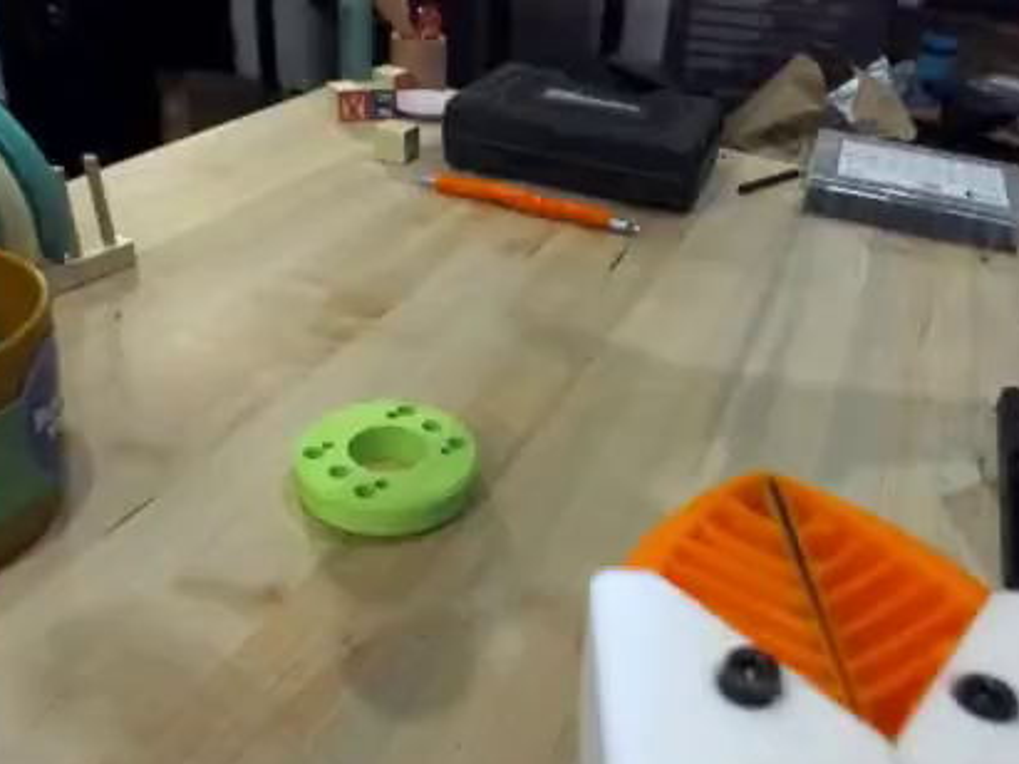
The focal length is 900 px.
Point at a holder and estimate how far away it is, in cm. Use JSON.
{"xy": [110, 259], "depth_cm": 58.3}
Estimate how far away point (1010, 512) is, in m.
0.460
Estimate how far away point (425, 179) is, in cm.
78.4
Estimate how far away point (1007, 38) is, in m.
1.525
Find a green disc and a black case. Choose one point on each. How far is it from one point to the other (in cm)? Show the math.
Green disc: pixel (388, 455), depth ≈ 45.0 cm
Black case: pixel (551, 132), depth ≈ 76.7 cm
Offset in the image plane ≈ 28.6 cm
Depth offset = 76.7 − 45.0 = 31.7 cm
Distance = √(offset in the image plane² + depth offset²) = √(28.6² + 31.7²) = 42.7 cm
